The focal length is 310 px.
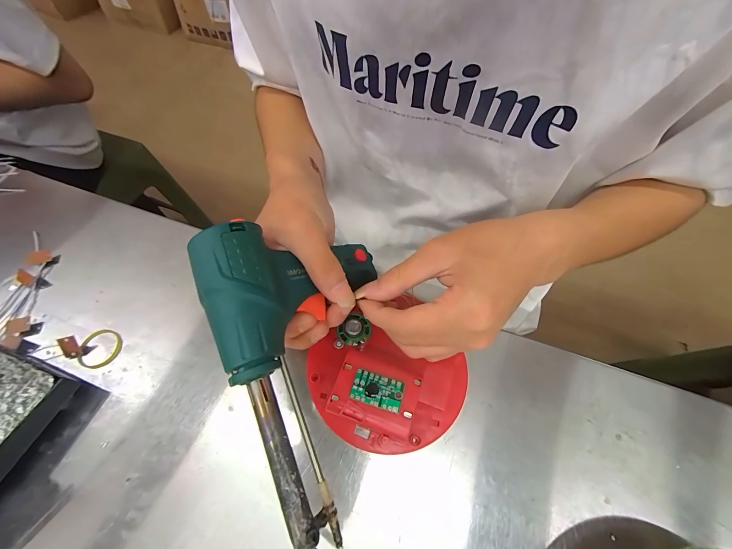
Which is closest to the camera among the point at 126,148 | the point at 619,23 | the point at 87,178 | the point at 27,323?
the point at 619,23

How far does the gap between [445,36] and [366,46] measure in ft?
0.198

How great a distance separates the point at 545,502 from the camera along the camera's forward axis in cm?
94.7

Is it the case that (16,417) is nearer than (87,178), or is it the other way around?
(16,417)

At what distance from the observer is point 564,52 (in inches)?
7.09

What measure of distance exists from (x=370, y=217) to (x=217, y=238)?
9.30 inches

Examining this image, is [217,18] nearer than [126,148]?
No

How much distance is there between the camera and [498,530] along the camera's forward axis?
100.5 cm

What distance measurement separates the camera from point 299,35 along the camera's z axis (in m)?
0.255

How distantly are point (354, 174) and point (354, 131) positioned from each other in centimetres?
5.8

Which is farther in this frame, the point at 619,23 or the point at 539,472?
the point at 539,472

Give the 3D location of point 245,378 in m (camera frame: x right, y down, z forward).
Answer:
(-0.063, 0.054, 0.163)

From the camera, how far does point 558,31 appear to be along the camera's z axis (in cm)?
17.4

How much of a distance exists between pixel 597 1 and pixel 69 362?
41.6 centimetres

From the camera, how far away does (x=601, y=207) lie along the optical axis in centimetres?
26.1

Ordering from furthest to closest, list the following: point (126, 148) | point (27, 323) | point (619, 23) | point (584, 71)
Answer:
point (126, 148), point (27, 323), point (584, 71), point (619, 23)

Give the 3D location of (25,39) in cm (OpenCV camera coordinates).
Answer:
(-47.2, -32.7, 43.3)

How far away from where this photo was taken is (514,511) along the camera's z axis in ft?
3.276

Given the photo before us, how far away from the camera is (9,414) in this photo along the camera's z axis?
0.208 meters

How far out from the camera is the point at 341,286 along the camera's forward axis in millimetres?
211

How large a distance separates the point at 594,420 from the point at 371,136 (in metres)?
1.081

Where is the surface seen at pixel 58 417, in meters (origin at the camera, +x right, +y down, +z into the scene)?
(-0.218, 0.101, 0.221)

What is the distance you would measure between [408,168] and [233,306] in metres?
0.230
